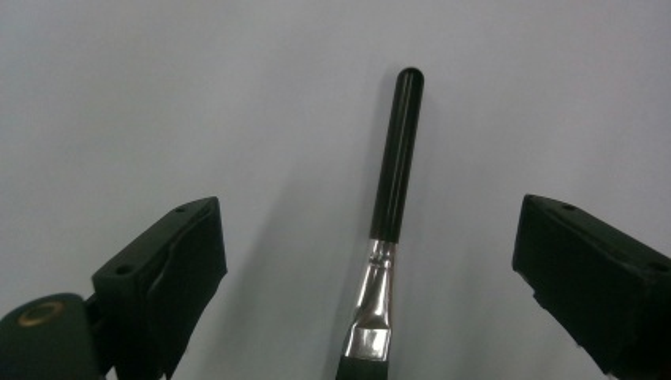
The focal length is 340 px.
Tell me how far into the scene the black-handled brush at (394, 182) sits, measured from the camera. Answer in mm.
That's 136 mm.
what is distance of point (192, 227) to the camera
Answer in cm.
Depth: 7.9 cm.
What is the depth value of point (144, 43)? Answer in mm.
It's about 146 mm away.
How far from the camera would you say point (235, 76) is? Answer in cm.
Roughly 14.8 cm from the viewpoint.
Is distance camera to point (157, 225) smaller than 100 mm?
yep
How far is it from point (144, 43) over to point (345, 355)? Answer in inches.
Straight line: 6.0 in.
